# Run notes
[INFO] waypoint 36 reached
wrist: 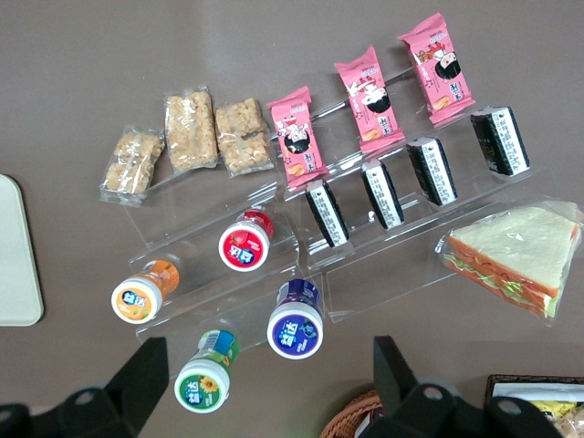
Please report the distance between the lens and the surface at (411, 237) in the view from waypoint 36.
21.5 inches
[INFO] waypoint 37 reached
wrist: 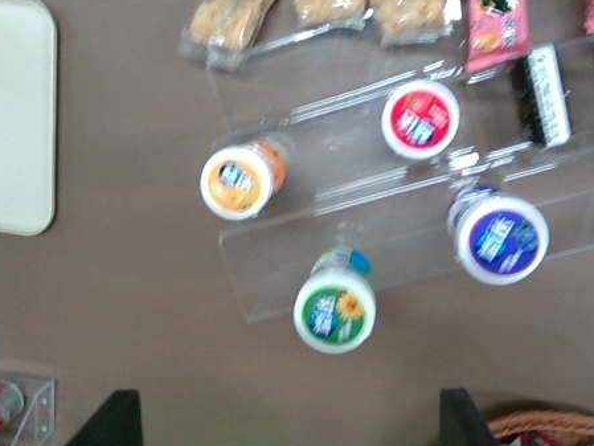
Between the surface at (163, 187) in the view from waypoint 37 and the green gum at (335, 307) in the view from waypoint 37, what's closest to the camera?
the green gum at (335, 307) in the view from waypoint 37
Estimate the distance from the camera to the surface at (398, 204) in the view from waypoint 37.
21.6 inches
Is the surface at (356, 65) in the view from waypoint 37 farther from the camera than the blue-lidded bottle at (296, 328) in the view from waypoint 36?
yes
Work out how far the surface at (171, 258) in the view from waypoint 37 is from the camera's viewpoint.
24.0 inches
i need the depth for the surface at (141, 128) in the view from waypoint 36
21.0 inches
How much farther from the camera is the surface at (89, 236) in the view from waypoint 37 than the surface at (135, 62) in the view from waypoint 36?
4.2 inches
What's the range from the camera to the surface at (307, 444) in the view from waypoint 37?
24.9 inches
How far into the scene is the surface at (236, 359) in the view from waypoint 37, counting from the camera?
24.6 inches
